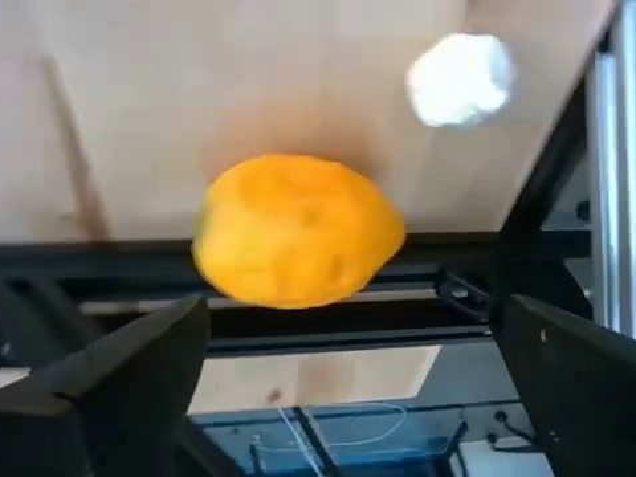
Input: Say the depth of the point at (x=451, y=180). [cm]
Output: 19.1
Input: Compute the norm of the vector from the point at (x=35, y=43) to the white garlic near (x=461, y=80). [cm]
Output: 13.3
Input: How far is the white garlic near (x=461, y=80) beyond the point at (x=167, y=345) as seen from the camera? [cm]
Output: 5.3
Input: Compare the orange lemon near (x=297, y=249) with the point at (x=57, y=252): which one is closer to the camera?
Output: orange lemon near (x=297, y=249)
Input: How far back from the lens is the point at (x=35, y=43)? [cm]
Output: 13.2
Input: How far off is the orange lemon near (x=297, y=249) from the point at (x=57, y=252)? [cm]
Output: 11.6
